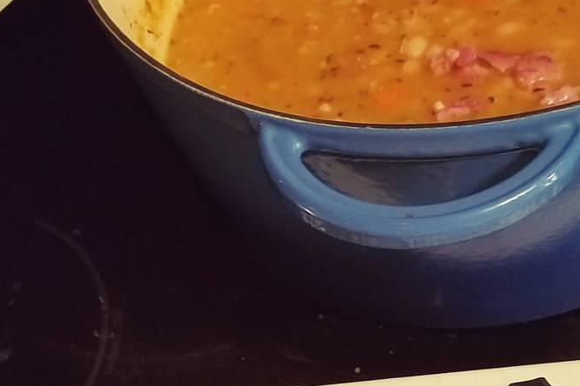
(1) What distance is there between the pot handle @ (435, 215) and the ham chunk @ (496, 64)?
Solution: roughly 12cm
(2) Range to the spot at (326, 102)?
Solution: roughly 60cm
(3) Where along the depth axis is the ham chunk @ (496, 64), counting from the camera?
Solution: roughly 59cm
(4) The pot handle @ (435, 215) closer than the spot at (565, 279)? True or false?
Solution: true
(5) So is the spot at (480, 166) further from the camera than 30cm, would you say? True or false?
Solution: true
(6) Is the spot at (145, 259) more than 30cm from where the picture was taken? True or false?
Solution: true
